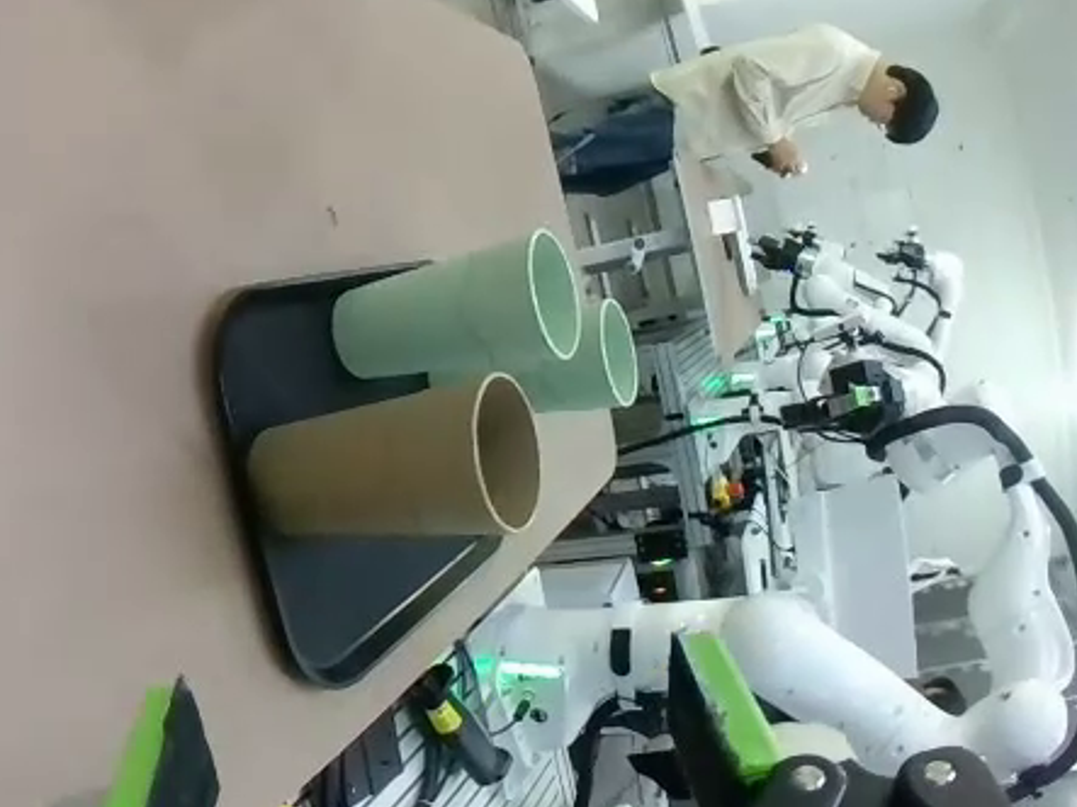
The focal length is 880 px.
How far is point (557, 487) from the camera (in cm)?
95.7
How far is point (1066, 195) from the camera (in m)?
3.894
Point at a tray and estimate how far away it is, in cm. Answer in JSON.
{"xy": [346, 596], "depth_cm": 57.4}
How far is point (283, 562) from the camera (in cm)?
52.5
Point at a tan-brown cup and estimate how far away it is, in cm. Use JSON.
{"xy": [438, 460], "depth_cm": 43.8}
